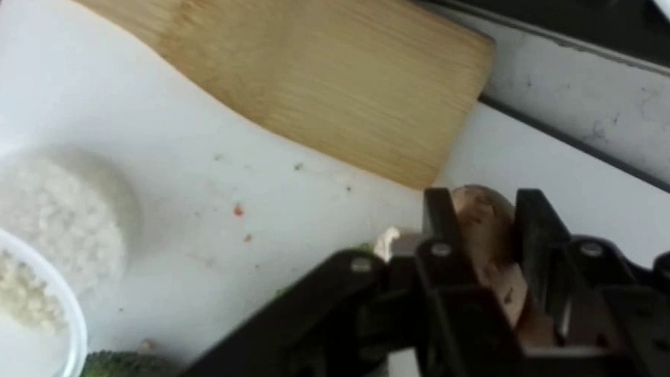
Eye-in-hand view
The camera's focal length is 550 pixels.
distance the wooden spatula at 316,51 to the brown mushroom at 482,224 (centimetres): 8
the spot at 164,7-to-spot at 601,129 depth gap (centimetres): 3
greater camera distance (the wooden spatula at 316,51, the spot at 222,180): spot at 222,180
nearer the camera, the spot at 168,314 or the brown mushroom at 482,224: brown mushroom at 482,224
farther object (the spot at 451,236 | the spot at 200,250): spot at 200,250
